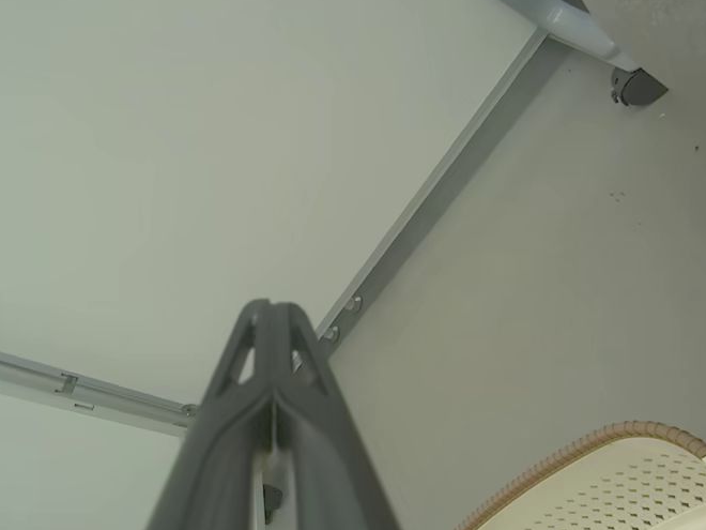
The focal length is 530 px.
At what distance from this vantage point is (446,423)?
2.564ft

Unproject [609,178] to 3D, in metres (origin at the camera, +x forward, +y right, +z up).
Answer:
(0.701, 0.307, 0.105)

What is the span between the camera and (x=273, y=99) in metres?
0.77

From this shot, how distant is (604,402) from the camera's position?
0.60m

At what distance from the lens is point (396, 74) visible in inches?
31.11

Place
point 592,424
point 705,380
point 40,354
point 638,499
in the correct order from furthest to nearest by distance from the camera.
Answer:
point 40,354
point 592,424
point 705,380
point 638,499

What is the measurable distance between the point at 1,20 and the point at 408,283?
29.60 inches

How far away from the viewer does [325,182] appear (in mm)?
865

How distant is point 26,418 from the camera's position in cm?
82.0

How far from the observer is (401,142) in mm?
854

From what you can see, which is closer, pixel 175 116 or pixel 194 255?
pixel 175 116

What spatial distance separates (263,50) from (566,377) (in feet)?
1.87

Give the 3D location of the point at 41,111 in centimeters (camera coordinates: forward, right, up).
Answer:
(69.8, -45.1, 22.5)

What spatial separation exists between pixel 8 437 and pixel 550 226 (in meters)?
0.90

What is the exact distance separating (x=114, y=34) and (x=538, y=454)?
753 millimetres

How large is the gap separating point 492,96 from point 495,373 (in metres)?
0.41

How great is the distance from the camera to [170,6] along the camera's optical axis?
668mm

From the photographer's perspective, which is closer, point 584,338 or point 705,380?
point 705,380

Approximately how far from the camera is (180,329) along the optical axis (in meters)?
0.97

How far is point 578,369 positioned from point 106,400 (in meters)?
0.82

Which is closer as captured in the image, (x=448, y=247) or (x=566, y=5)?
(x=566, y=5)

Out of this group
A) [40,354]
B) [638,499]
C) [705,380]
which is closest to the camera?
[638,499]

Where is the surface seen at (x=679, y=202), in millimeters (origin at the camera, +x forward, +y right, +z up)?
(617, 339, 65)
